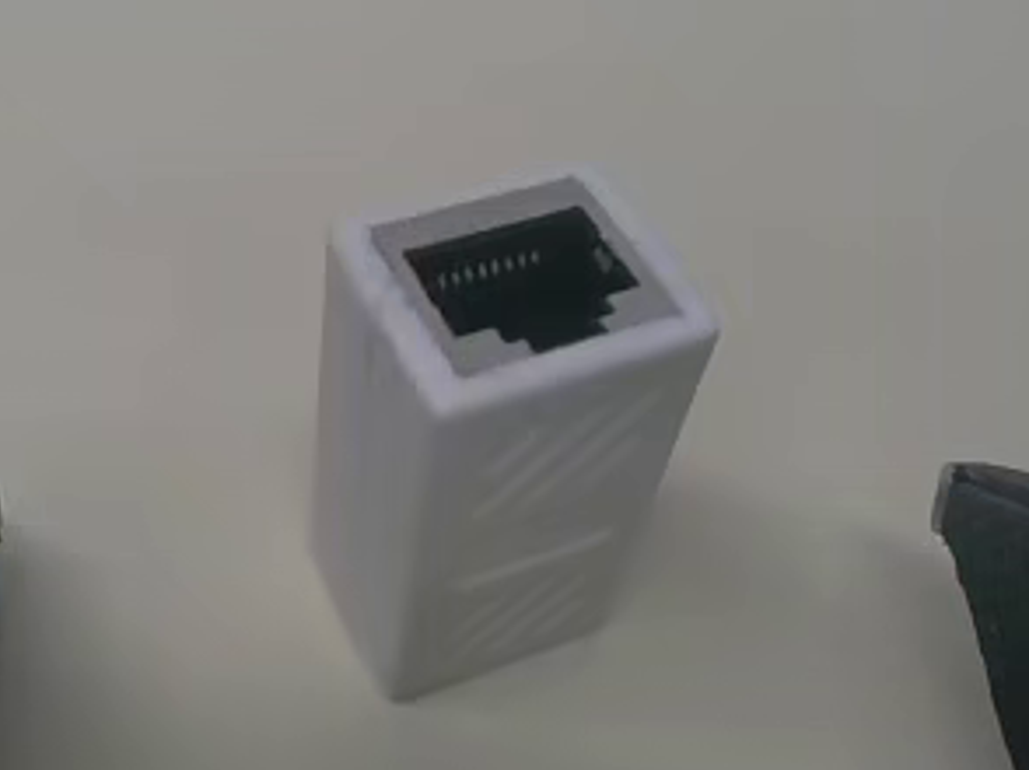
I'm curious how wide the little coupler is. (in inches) 1.0 in.
